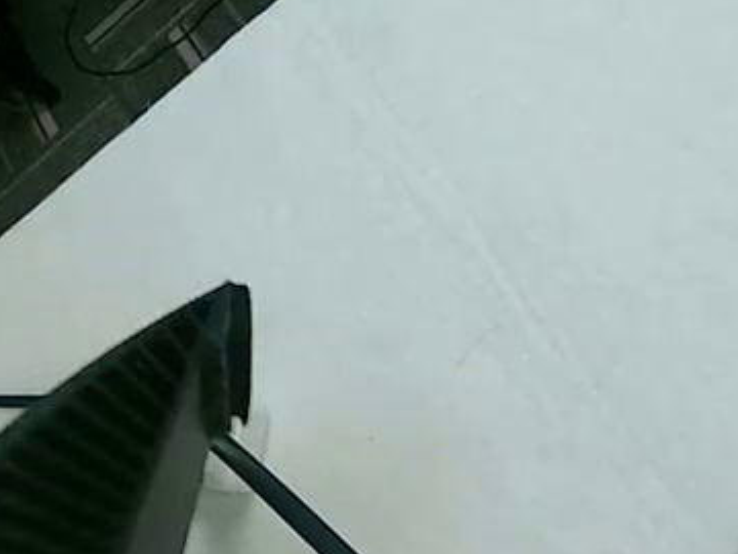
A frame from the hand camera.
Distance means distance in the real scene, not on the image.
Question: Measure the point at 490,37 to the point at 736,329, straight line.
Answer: 12.7 cm

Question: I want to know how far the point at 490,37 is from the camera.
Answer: 32.6 cm

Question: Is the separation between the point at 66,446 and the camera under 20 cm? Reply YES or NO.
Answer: YES

